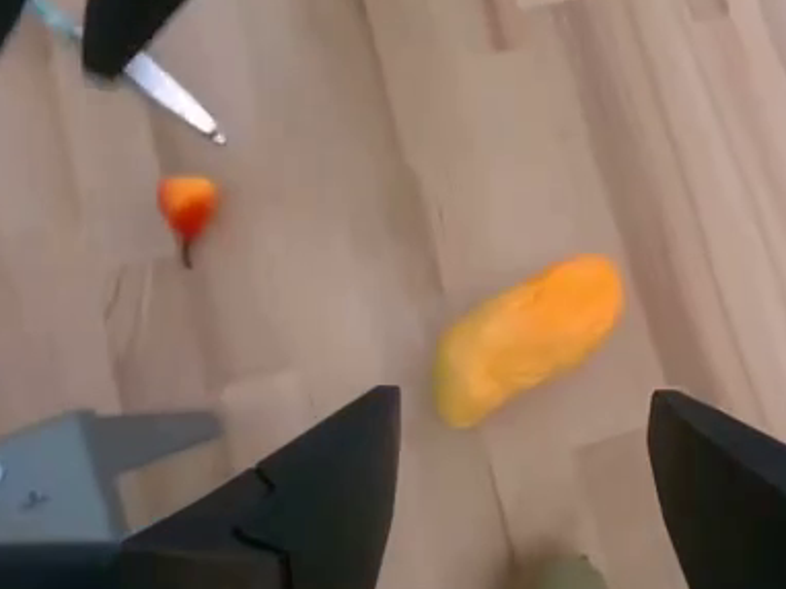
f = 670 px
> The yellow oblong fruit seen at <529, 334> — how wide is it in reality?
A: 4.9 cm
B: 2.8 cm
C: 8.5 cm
A
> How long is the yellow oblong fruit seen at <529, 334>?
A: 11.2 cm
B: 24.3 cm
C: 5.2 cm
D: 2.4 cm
A
